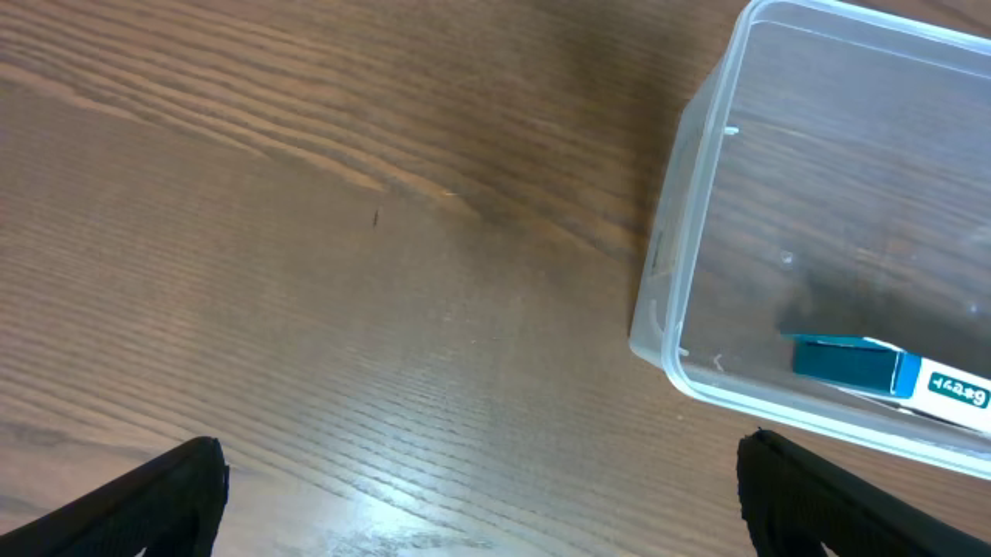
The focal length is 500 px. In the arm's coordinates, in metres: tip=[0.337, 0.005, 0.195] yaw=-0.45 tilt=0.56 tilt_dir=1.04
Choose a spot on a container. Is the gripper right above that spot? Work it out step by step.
Container: pixel (821, 239)
Spot straight below the gripper: (480, 373)
Error right in the image ~ 0.212 m
Error up in the image ~ 0.083 m
Image right, in the arm's axes = (cos(yaw), sin(yaw)) = (cos(-0.45), sin(-0.45)) = (0.900, -0.435)
Image up, in the arm's axes = (-sin(yaw), cos(yaw)) = (0.435, 0.900)
Move = error right * image right + error up * image up = 0.212 * (0.900, -0.435) + 0.083 * (0.435, 0.900) = (0.227, -0.018) m
New position = tip + move = (0.337, 0.005) + (0.227, -0.018) = (0.564, -0.013) m
Length of the move = sqrt(0.227**2 + (-0.018)**2) = 0.228 m
Lined up (within 0.02 m)? 0.228 >= 0.02, so no
